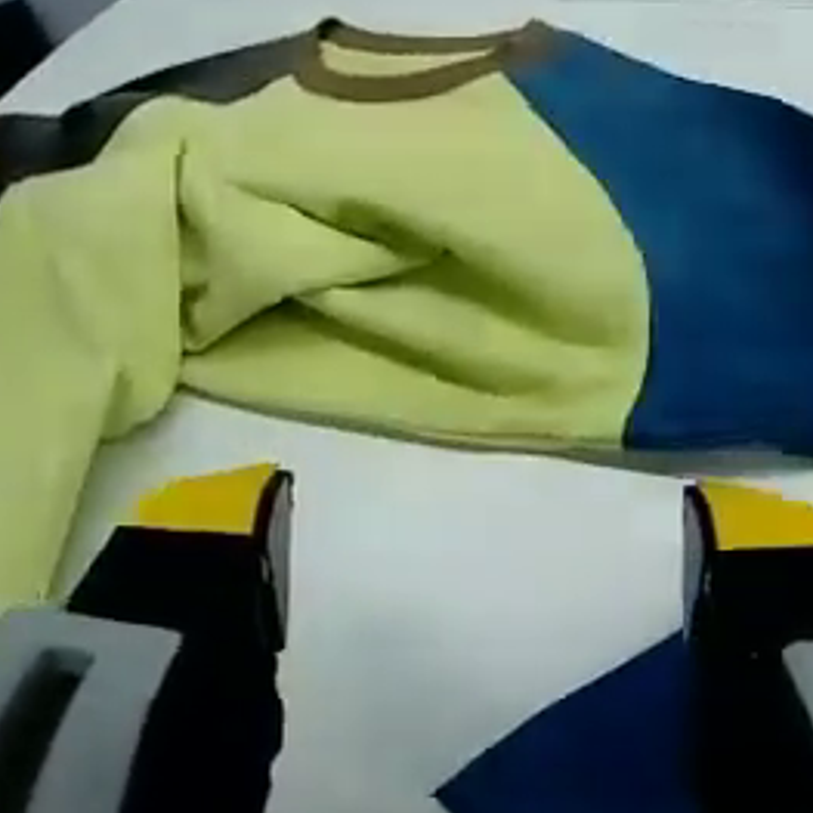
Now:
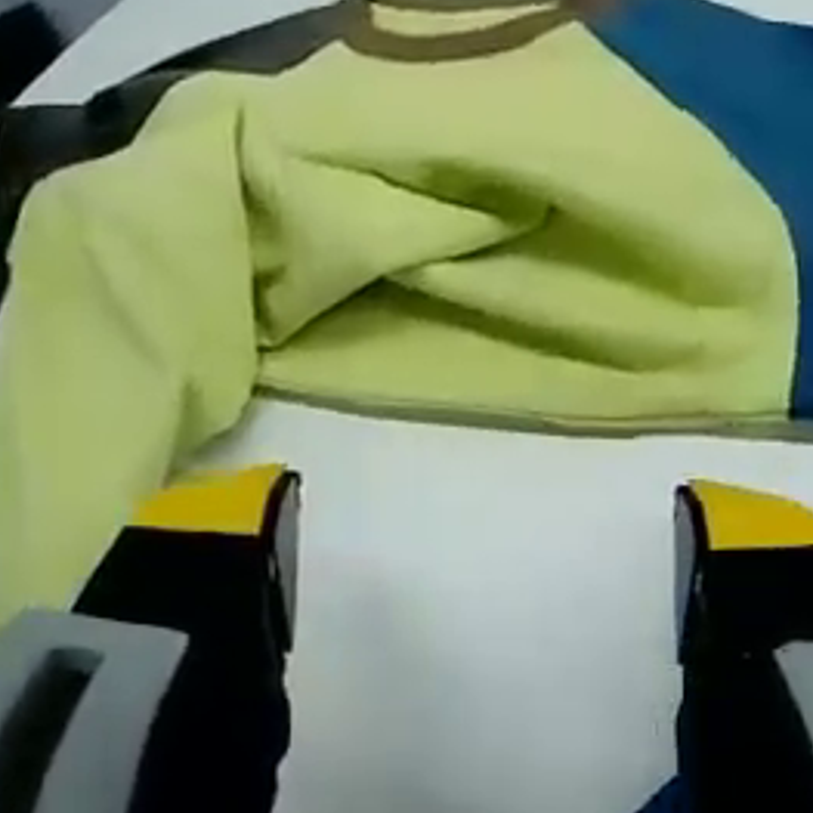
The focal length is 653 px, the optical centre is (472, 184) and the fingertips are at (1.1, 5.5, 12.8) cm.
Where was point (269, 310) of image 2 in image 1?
[193, 320]
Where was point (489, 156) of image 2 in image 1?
[399, 195]
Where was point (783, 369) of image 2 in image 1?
[625, 404]
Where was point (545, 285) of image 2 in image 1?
[430, 314]
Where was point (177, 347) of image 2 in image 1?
[115, 347]
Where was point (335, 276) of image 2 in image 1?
[250, 294]
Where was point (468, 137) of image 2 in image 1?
[384, 176]
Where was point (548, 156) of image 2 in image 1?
[451, 198]
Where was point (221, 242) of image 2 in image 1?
[157, 257]
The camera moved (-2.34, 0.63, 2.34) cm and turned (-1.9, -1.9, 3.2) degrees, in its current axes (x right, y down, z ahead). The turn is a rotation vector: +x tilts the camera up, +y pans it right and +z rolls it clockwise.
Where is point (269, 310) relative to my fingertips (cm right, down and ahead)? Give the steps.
Same point in image 1: (193, 320)
Lens distortion: too large to triangulate
Estimated depth: about 17.7 cm
Right of the camera: about -5.8 cm
Down from the camera: about 3.6 cm
From the fingertips = (right, down, depth) - fingertips = (-5.8, 3.6, 17.7) - (1.1, 5.5, 12.8) = (-6.9, -1.9, 4.9) cm
Would closing now pinch that exact spot? no
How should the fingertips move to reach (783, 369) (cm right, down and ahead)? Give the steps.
Same point in image 1: (625, 404)
Lens distortion: too large to triangulate
Estimated depth: about 13.3 cm
Right of the camera: about 7.1 cm
Down from the camera: about 4.2 cm
From the fingertips = (right, down, depth) - fingertips = (7.1, 4.2, 13.3) - (1.1, 5.5, 12.8) = (6.0, -1.3, 0.5) cm
Would closing now pinch that exact spot? no
